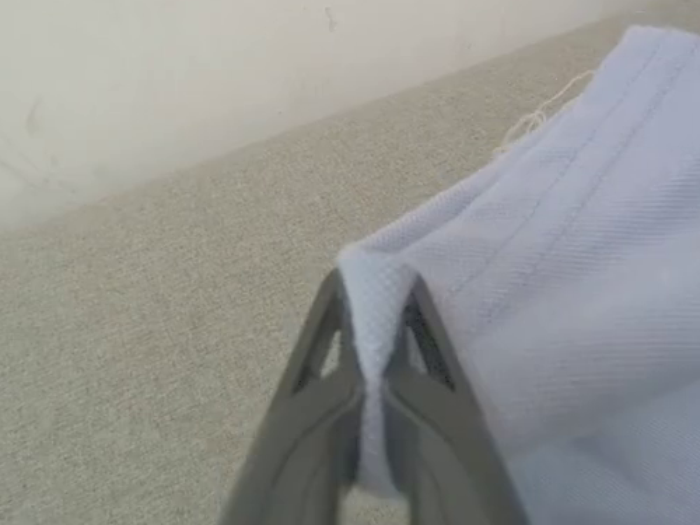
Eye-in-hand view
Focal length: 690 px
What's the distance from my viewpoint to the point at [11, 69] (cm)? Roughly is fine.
Approximately 46 centimetres
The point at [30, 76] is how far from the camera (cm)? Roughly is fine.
Approximately 46 centimetres
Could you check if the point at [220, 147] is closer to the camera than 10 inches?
No
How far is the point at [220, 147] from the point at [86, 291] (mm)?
Approximately 229 millimetres
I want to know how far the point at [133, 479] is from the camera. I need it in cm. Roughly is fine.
Approximately 27 centimetres
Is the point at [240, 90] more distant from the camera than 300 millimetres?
Yes
